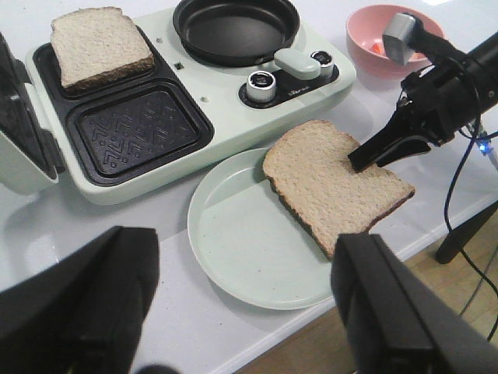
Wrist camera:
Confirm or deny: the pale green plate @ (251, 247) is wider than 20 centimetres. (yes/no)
No
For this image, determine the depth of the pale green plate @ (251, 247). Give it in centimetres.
38.4 centimetres
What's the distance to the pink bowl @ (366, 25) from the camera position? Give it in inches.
22.3 inches
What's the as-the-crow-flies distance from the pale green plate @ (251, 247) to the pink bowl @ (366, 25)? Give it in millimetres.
383 millimetres
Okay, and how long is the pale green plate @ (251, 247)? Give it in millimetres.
165 millimetres
